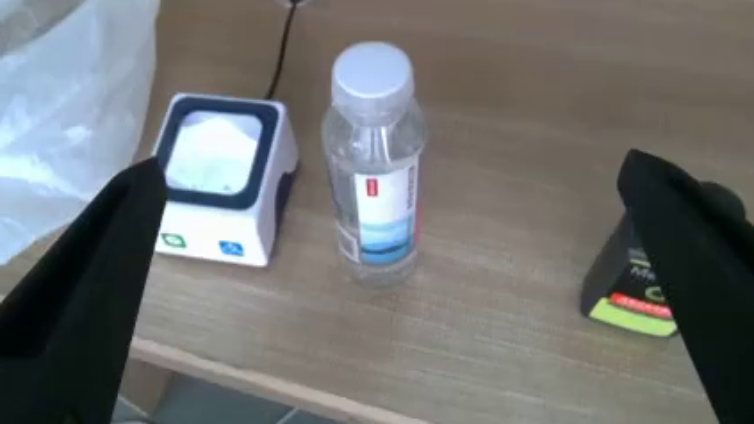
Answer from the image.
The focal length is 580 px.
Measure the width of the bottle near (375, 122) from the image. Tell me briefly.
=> Best guess: 1.9 inches.
